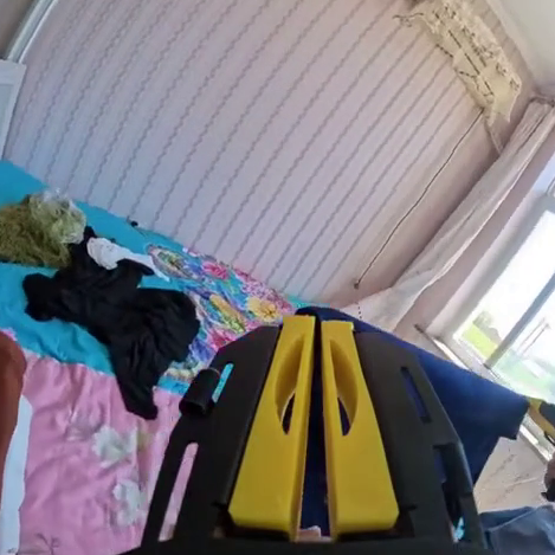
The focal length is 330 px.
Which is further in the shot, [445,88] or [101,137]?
[445,88]

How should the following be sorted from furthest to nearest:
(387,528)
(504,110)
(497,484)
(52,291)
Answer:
(504,110) → (497,484) → (52,291) → (387,528)

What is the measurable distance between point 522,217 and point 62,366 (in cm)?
271.7

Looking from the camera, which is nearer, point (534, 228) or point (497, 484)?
point (497, 484)

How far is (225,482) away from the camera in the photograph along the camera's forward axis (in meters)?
0.06

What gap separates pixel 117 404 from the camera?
2.423ft

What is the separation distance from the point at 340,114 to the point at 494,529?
6.672 ft

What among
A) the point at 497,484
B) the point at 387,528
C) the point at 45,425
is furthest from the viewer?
the point at 497,484

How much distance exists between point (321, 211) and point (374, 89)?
81.5 centimetres

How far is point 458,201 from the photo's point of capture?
2.26 metres

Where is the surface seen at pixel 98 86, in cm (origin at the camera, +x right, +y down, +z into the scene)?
(-91.7, -96.4, 142.3)

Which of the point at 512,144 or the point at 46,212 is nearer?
the point at 46,212

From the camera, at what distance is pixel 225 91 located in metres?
1.60

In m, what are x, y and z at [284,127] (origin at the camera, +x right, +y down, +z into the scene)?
(0.023, -0.833, 1.765)

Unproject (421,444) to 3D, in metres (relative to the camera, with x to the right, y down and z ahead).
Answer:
(0.033, 0.039, 0.067)

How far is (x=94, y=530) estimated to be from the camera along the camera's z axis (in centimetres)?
44.0

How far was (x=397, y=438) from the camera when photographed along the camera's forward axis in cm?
6.9

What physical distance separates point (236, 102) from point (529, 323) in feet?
7.20

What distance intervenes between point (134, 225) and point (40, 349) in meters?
1.15

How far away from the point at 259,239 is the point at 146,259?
0.77 meters

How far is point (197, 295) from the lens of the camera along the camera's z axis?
58.63 inches

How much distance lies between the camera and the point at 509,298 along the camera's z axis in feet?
6.30

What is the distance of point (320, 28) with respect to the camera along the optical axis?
1533 mm
